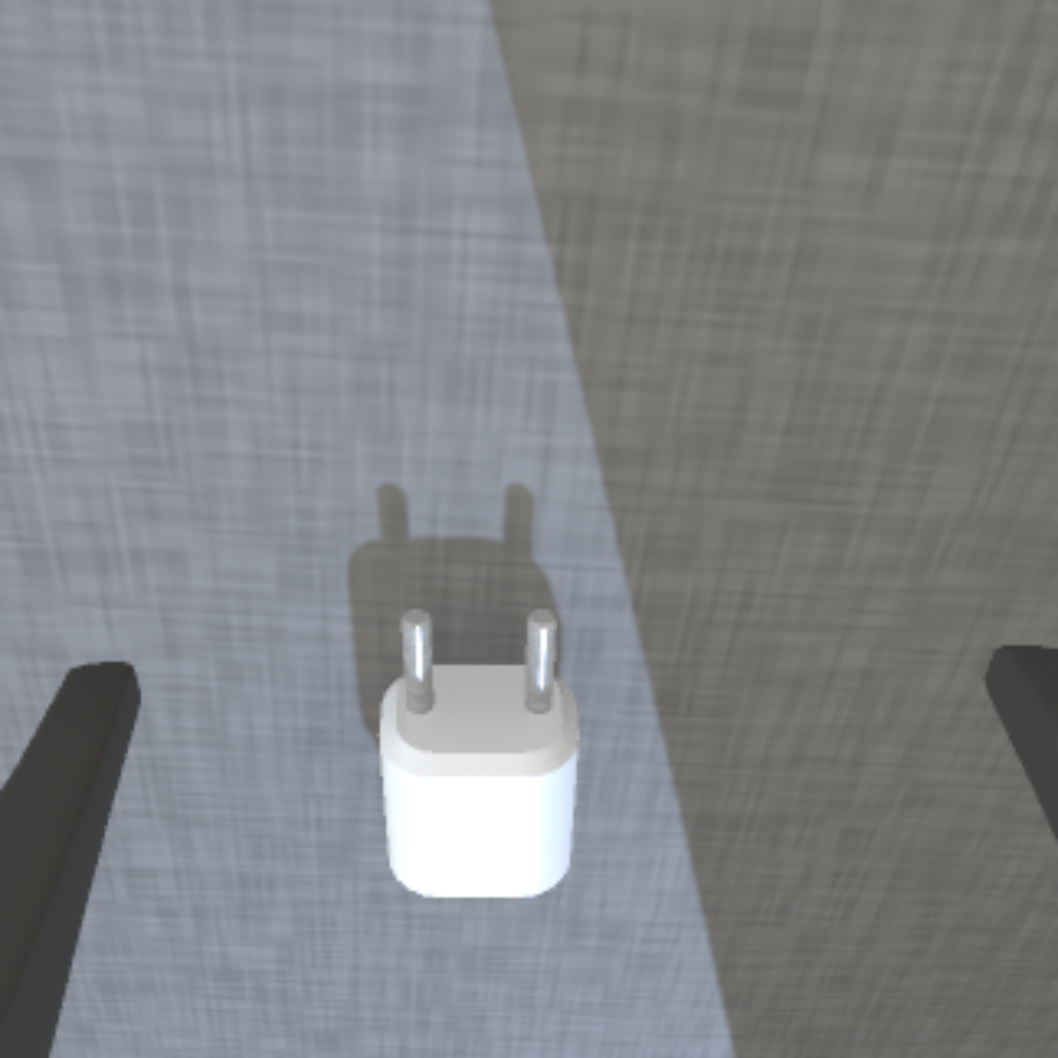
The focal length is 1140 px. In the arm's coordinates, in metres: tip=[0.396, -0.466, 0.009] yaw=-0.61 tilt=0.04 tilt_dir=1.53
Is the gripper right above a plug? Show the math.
Plug: pixel (479, 768)
Spot straight below the gripper: (545, 430)
Offset right in the image ~ -0.010 m
Offset up in the image ~ -0.045 m
Image right, in the arm's axes = (cos(yaw), sin(yaw)) = (cos(-0.61), sin(-0.61)) = (0.820, -0.573)
Image up, in the arm's axes = (-sin(yaw), cos(yaw)) = (0.573, 0.820)
Move = offset right * image right + offset up * image up = -0.010 * (0.820, -0.573) + (-0.045) * (0.573, 0.820) = (-0.034, -0.031) m
Goal = tip + move = (0.396, -0.466) + (-0.034, -0.031) = (0.362, -0.497) m
Length of the move = sqrt((-0.034)**2 + (-0.031)**2) = 0.046 m
Lined up (within 0.02 m)? 0.046 >= 0.02, so no
